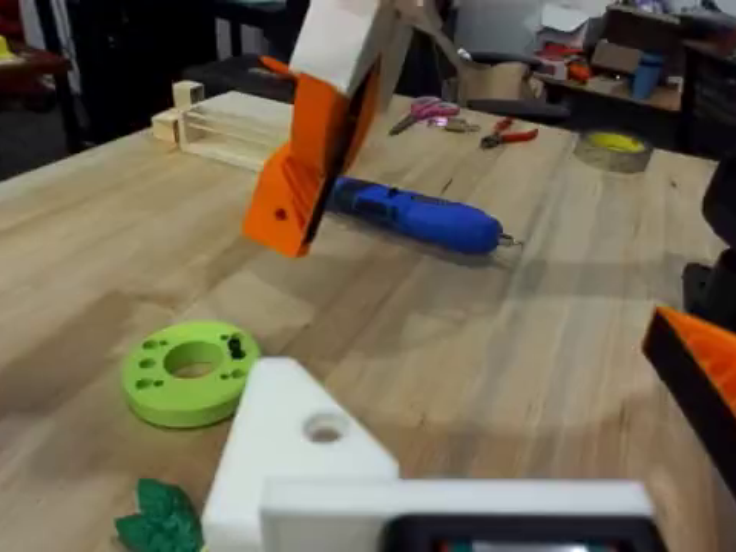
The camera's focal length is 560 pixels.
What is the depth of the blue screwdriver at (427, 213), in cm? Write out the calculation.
Actual span ≈ 4.2 cm
Endpoints: (419, 240), (432, 199)
Span in pixels = √((432 - 419)² + (240 - 199)²) = 43 px
Distance = focal length · actual span / span in pixels = 560 · 4.2 / 43 = 54.7 cm
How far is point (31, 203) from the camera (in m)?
0.57
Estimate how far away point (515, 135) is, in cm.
85.2
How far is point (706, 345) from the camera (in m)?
0.19
